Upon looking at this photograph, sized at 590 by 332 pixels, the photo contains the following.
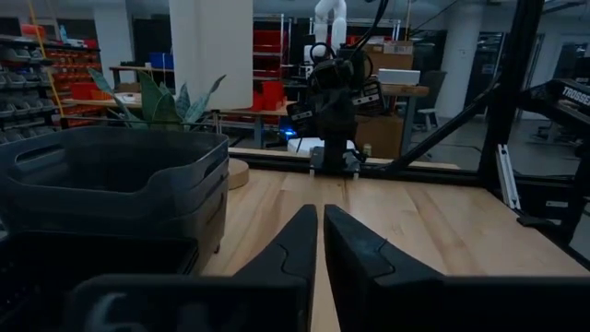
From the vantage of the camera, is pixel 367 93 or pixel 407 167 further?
pixel 407 167

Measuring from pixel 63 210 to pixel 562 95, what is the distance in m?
0.825

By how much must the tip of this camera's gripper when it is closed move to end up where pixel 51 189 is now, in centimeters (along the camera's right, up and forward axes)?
(-23.8, 0.0, 16.3)

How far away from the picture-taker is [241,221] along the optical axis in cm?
48.7

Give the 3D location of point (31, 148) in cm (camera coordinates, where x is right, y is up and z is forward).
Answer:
(-31.1, 2.5, 34.5)

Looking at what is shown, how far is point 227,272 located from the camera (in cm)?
36.8

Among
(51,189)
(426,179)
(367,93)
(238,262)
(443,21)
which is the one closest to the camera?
(51,189)

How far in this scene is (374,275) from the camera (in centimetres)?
6.1

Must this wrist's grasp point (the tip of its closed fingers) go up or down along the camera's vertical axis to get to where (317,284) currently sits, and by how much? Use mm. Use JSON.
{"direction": "down", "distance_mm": 119}

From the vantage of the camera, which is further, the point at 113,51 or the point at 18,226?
the point at 113,51

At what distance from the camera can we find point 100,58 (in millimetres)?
4746

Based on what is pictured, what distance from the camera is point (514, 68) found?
597 millimetres

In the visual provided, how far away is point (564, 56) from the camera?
13.327ft

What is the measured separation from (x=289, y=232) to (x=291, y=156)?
781mm

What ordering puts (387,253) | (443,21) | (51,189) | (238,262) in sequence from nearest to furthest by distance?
(387,253) < (51,189) < (238,262) < (443,21)

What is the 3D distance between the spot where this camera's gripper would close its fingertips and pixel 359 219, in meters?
0.445

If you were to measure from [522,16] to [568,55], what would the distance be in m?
4.929

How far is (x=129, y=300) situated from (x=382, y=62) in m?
2.425

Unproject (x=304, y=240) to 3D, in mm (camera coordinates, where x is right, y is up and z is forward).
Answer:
(2, -18, 76)

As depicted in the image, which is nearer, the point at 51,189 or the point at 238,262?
the point at 51,189

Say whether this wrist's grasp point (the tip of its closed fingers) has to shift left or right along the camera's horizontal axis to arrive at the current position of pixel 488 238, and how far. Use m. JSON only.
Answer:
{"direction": "right", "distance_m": 0.303}

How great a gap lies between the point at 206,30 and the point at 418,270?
614mm

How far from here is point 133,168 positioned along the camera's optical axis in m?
0.425

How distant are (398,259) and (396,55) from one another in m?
2.419

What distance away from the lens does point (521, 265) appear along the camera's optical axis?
0.421 meters

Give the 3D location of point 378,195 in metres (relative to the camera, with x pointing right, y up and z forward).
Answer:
(0.176, -0.056, 0.647)

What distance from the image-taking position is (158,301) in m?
0.035
